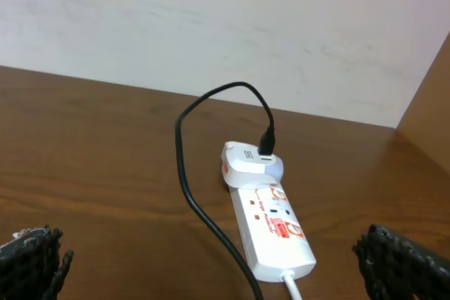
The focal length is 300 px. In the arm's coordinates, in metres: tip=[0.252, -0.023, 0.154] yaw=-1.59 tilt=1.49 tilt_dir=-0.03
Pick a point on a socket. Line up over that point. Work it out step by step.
Socket: at (276, 231)
Spot straight below the gripper: below the picture
Gap right in the picture ~ 0.092 m
Gap up in the picture ~ 0.150 m
Picture right, in the arm's axes = (cos(yaw), sin(yaw)) = (cos(-1.59), sin(-1.59)) = (-0.019, -1.000)
Picture up, in the arm's axes = (-sin(yaw), cos(yaw)) = (1.000, -0.019)
Move = gap right * picture right + gap up * picture up = 0.092 * (-0.019, -1.000) + 0.150 * (1.000, -0.019) = (0.148, -0.095) m
Target = tip + move = (0.252, -0.023) + (0.148, -0.095) = (0.400, -0.118) m
Distance to move = sqrt(0.148**2 + (-0.095)**2) = 0.176 m
Already lined up (within 0.02 m)? 0.176 >= 0.02, so no
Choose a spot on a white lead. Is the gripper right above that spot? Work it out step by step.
White lead: at (295, 292)
Spot straight below the gripper: below the picture
Gap right in the picture ~ 0.100 m
Gap up in the picture ~ 0.091 m
Picture right, in the arm's axes = (cos(yaw), sin(yaw)) = (cos(-1.59), sin(-1.59)) = (-0.019, -1.000)
Picture up, in the arm's axes = (-sin(yaw), cos(yaw)) = (1.000, -0.019)
Move = gap right * picture right + gap up * picture up = 0.100 * (-0.019, -1.000) + 0.091 * (1.000, -0.019) = (0.089, -0.102) m
Target = tip + move = (0.252, -0.023) + (0.089, -0.102) = (0.341, -0.125) m
Distance to move = sqrt(0.089**2 + (-0.102)**2) = 0.135 m
Lined up (within 0.02 m)? 0.135 >= 0.02, so no
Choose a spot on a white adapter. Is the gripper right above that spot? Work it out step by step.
White adapter: at (249, 161)
Spot straight below the gripper: below the picture
Gap right in the picture ~ 0.070 m
Gap up in the picture ~ 0.233 m
Picture right, in the arm's axes = (cos(yaw), sin(yaw)) = (cos(-1.59), sin(-1.59)) = (-0.019, -1.000)
Picture up, in the arm's axes = (-sin(yaw), cos(yaw)) = (1.000, -0.019)
Move = gap right * picture right + gap up * picture up = 0.070 * (-0.019, -1.000) + 0.233 * (1.000, -0.019) = (0.232, -0.074) m
Target = tip + move = (0.252, -0.023) + (0.232, -0.074) = (0.484, -0.097) m
Distance to move = sqrt(0.232**2 + (-0.074)**2) = 0.244 m
Lined up (within 0.02 m)? 0.244 >= 0.02, so no
